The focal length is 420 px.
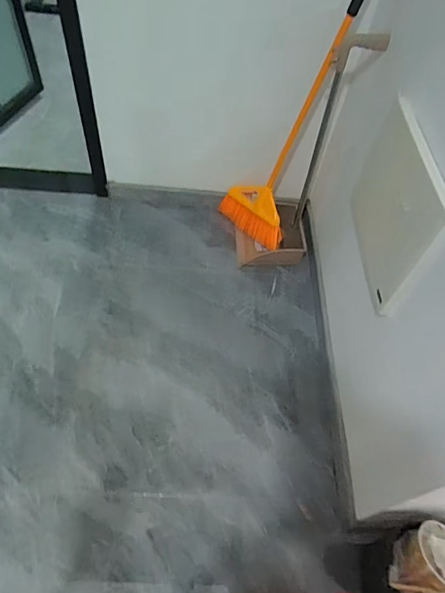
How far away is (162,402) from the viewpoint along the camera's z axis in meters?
1.299

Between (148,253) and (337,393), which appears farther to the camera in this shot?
(148,253)

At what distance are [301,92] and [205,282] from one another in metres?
0.797

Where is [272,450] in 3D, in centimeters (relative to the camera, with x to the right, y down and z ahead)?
(14.8, 45.7, 124.3)

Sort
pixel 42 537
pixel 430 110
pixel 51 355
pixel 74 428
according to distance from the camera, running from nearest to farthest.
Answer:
pixel 430 110 → pixel 42 537 → pixel 74 428 → pixel 51 355

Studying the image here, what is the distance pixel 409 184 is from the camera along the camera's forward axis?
897 mm

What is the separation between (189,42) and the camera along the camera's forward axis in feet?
5.127

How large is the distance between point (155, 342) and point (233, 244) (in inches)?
20.76

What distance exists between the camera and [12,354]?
135.2 cm

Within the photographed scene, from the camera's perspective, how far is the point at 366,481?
3.588 ft

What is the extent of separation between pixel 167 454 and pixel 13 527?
42.5 cm

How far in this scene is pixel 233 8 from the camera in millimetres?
1500

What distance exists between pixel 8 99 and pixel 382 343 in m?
2.041

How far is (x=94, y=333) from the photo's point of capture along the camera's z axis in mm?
1419

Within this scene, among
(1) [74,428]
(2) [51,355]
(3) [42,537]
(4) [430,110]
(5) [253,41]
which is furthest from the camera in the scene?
(5) [253,41]

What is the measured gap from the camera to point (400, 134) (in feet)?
3.168

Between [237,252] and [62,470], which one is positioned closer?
[62,470]

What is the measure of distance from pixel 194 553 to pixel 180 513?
3.98 inches

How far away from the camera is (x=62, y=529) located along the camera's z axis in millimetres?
1083

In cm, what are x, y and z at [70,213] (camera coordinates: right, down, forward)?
(-61.7, -33.8, 170.3)

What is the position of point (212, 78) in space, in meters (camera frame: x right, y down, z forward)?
(-0.040, -0.853, 1.634)

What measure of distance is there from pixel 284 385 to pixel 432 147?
0.819 meters
